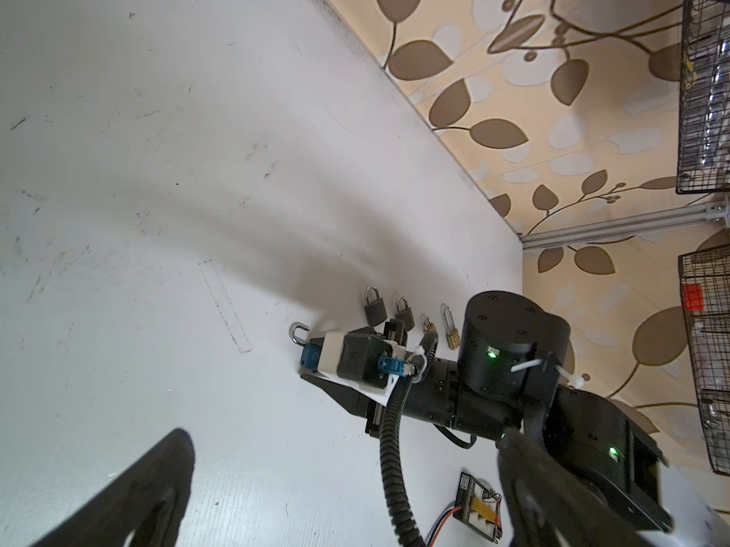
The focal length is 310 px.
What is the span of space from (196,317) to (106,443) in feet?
0.332

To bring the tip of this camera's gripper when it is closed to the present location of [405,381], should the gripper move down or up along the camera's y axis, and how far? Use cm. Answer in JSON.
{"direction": "down", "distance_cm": 2.1}

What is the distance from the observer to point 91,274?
0.211m

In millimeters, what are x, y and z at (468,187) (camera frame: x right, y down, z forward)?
(229, -180, 698)

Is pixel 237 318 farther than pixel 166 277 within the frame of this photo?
Yes

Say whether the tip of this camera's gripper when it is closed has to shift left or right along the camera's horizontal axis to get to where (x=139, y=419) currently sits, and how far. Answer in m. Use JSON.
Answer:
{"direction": "left", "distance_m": 0.167}

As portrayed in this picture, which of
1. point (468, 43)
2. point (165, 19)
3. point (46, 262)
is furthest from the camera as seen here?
point (468, 43)

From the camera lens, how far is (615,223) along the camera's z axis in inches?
32.44

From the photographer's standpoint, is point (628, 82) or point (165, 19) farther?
point (628, 82)

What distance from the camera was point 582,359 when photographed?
2.639 ft

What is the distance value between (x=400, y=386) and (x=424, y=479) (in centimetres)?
34.9

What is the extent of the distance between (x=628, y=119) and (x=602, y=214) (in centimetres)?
31.1

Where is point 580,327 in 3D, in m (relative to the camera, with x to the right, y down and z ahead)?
(0.558, 0.133, 0.828)

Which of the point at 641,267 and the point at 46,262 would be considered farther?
the point at 641,267

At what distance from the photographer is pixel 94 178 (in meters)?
0.217

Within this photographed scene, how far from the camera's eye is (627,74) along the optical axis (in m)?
0.493

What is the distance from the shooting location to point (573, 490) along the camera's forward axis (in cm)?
7.0

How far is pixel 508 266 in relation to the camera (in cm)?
82.4

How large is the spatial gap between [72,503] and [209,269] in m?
0.175

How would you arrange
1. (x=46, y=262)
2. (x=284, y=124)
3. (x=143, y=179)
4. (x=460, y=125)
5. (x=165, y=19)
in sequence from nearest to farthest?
(x=46, y=262)
(x=143, y=179)
(x=165, y=19)
(x=284, y=124)
(x=460, y=125)

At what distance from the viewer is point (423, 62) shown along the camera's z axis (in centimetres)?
51.5

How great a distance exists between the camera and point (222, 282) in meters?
0.279

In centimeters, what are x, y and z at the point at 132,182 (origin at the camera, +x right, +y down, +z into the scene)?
(-18.8, -6.9, 23.4)

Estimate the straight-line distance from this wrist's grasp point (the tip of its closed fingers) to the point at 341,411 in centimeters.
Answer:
29.4

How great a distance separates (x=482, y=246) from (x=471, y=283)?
0.107m

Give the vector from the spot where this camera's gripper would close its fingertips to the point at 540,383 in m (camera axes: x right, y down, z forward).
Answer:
(0.134, 0.024, 0.138)

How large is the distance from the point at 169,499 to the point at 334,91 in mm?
444
